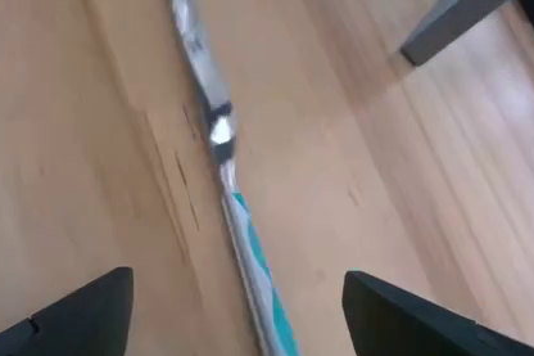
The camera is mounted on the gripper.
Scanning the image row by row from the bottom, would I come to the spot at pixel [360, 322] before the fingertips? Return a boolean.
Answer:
True
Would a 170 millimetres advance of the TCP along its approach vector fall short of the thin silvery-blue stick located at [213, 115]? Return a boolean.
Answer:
False
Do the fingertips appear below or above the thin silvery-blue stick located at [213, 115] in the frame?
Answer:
Below
